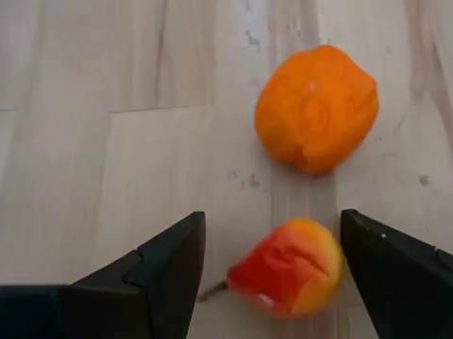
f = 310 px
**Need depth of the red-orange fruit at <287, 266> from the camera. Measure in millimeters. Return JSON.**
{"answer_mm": 85}

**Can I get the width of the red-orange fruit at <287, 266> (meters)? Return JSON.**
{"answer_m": 0.029}

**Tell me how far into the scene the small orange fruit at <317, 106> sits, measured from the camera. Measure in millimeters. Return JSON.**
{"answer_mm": 91}

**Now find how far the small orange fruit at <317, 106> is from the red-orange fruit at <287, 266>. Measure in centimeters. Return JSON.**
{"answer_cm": 4.8}

